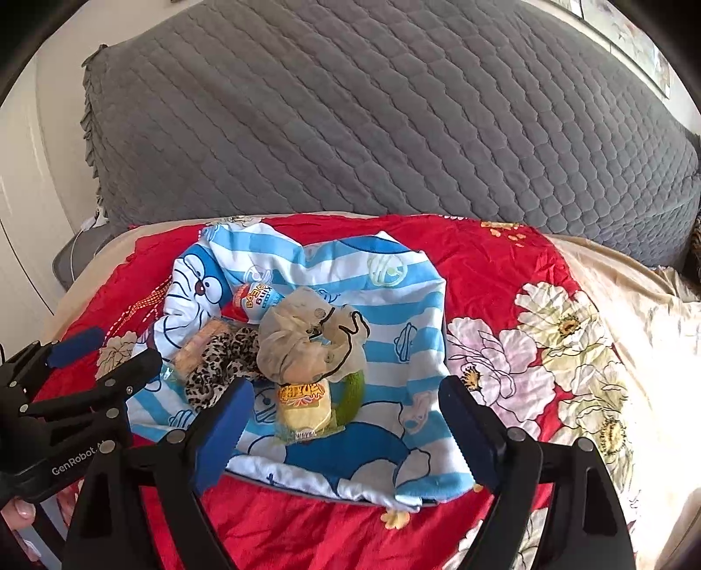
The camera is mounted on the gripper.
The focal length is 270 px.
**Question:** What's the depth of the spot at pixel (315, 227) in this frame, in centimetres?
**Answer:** About 40.9 cm.

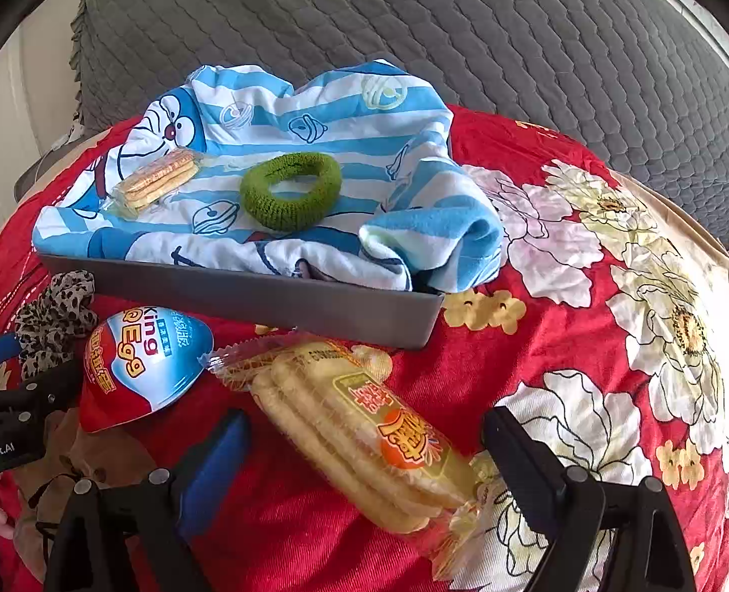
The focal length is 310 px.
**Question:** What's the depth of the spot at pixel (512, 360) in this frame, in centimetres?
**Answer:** About 11.9 cm.

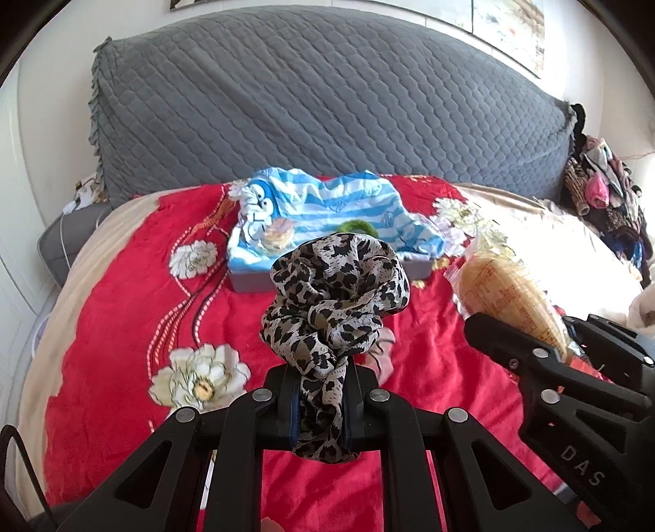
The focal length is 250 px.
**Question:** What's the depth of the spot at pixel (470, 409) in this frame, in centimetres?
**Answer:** About 21.8 cm.

